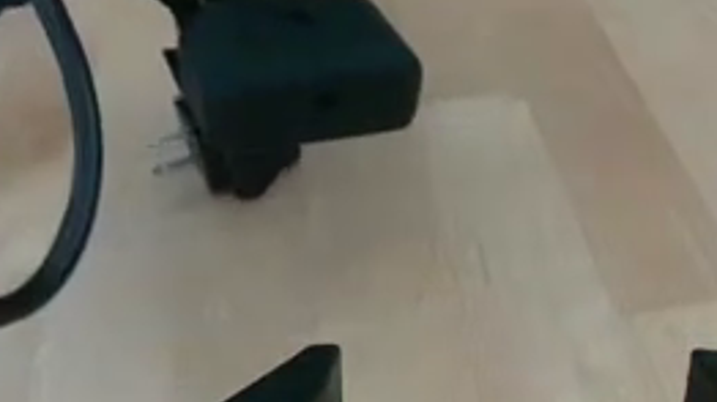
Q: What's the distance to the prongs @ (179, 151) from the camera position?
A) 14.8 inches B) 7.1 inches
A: A
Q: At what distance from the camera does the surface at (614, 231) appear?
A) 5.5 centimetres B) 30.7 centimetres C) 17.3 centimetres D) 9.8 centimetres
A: B
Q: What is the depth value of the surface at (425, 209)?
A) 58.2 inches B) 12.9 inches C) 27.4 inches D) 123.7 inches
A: B
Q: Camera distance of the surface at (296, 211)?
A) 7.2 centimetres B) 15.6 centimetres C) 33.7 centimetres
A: C
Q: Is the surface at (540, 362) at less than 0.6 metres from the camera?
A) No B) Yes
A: B
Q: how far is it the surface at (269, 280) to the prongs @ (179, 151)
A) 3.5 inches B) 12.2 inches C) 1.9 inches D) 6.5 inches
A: A
